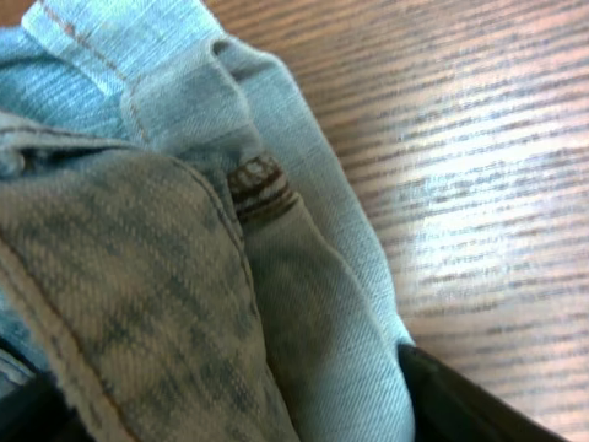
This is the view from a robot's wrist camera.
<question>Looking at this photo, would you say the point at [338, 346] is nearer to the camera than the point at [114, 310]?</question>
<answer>no</answer>
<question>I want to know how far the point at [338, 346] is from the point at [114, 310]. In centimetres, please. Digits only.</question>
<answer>4.7</answer>
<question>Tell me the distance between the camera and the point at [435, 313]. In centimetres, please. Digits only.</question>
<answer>9.9</answer>
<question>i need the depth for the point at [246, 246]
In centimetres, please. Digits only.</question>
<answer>8.9</answer>
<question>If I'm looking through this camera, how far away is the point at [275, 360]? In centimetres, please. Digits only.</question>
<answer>8.6</answer>
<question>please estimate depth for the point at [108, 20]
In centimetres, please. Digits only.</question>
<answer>8.8</answer>
